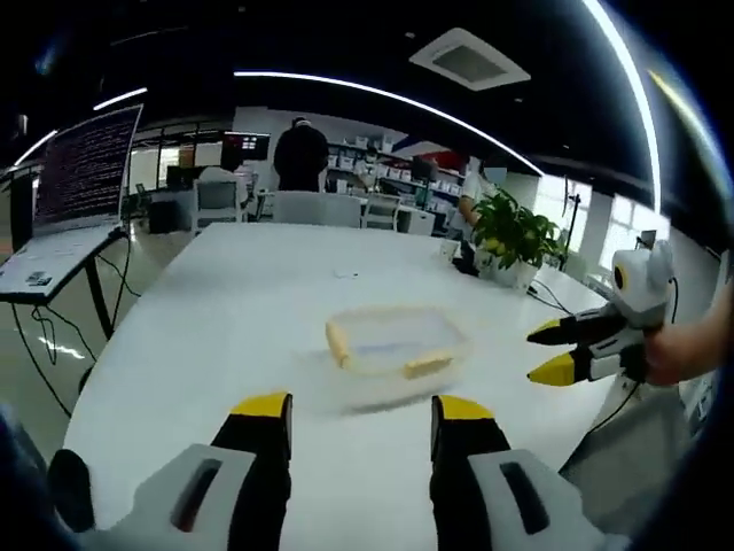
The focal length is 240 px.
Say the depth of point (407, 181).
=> Approx. 516.3 centimeters.
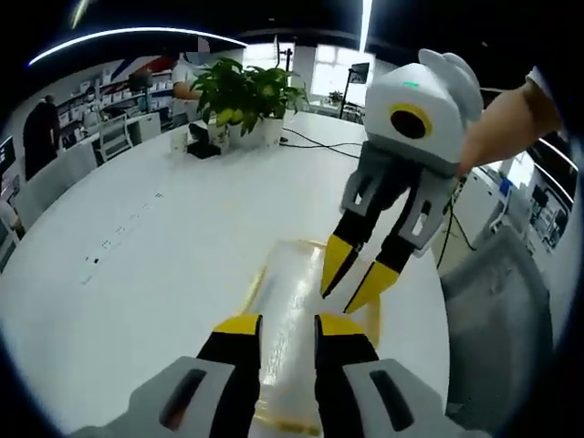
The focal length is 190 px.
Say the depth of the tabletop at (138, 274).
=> Approx. 21.4 centimeters.
